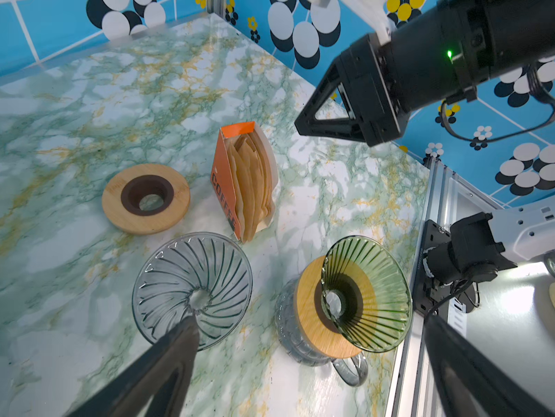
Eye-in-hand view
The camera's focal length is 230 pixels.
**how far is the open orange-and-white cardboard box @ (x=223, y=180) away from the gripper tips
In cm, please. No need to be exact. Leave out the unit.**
28

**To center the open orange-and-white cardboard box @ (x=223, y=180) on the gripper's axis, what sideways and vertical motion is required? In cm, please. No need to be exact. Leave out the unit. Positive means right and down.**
(-12, 5)

